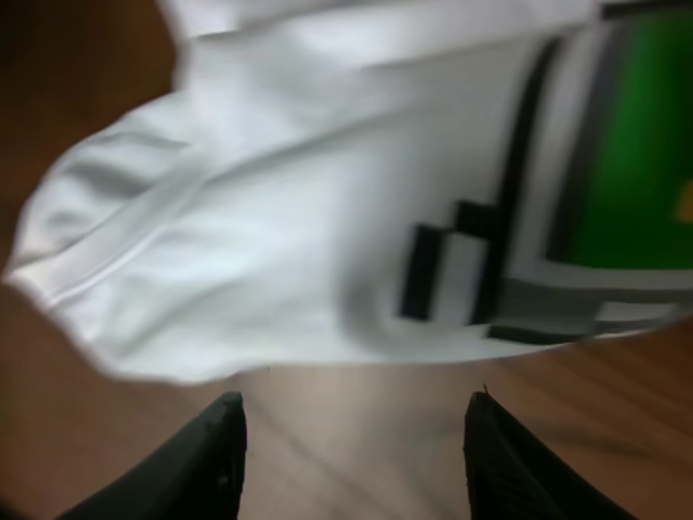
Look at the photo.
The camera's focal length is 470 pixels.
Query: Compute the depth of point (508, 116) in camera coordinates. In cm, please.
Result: Maybe 10.7 centimetres.
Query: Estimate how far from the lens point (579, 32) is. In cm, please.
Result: 10.4 centimetres.
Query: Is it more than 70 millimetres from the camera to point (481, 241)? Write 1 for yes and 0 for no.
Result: 1
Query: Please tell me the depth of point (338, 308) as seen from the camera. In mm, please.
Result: It's 128 millimetres away.
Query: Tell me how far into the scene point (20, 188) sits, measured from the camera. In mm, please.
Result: Around 217 millimetres.
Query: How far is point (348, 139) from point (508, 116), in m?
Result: Just about 0.040 metres.
